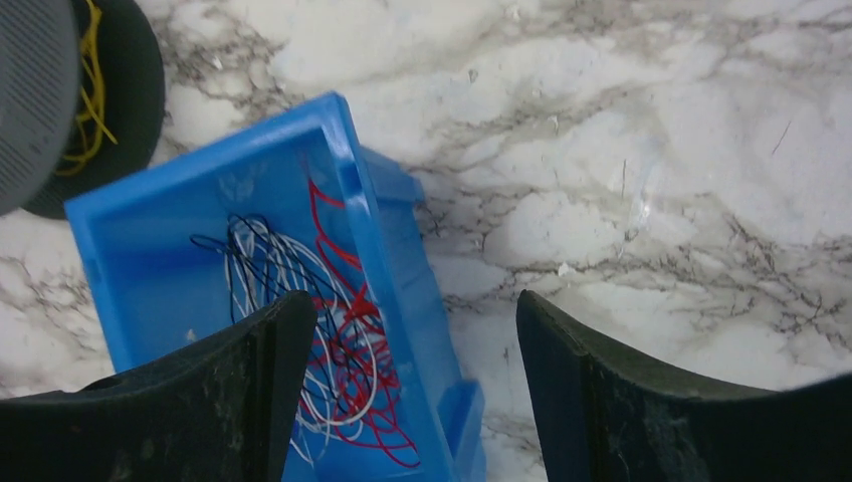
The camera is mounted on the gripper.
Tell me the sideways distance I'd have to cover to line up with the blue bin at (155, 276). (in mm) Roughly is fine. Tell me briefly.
It's 144 mm left.
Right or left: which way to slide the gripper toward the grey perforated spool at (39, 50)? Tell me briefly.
Hmm, left.
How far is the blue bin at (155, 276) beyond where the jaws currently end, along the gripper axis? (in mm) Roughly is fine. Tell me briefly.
57 mm.
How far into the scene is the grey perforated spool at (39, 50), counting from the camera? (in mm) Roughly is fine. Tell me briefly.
Roughly 265 mm.
